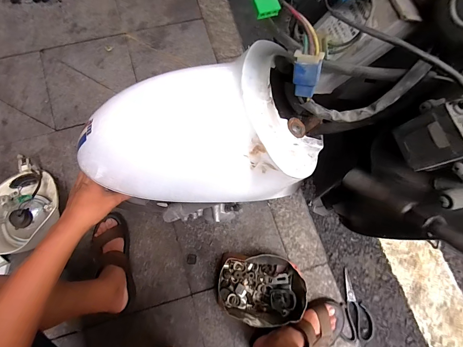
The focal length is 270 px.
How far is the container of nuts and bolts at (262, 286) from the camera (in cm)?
73.2
